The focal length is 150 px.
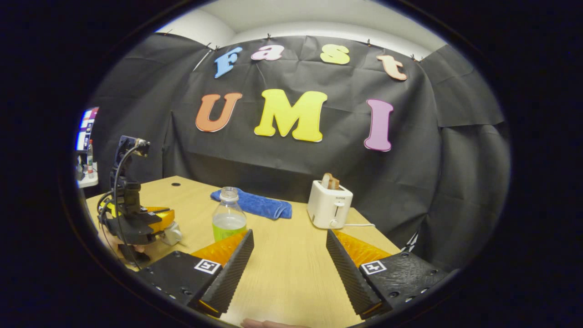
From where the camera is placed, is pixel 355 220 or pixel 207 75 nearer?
pixel 355 220

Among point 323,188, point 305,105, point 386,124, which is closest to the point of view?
point 323,188

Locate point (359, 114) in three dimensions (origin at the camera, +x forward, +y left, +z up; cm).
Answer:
(66.5, -34.6, 31.6)

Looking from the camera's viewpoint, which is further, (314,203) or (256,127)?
(256,127)

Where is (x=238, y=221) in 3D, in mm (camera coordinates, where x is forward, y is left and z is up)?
(221, 93, -103)

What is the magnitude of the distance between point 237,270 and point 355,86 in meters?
0.956

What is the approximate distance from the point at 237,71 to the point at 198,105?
0.427 m

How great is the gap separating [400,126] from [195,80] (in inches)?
66.49

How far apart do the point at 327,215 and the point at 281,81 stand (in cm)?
87.5

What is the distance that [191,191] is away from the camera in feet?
2.160

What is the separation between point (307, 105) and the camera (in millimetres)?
735

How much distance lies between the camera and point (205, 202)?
1.845ft

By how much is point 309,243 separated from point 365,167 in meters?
0.492

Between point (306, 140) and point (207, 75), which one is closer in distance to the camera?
point (306, 140)

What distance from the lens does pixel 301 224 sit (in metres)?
0.530

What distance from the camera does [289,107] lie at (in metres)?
0.754

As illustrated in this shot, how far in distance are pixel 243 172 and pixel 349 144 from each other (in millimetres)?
593

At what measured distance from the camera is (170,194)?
0.520m

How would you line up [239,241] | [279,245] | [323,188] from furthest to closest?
1. [323,188]
2. [279,245]
3. [239,241]

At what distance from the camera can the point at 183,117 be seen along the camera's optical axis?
35.19 inches

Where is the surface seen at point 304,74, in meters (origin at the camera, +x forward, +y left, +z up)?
(0.749, -0.070, 0.664)

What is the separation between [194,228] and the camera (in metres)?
0.345

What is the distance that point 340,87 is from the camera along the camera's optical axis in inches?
27.59
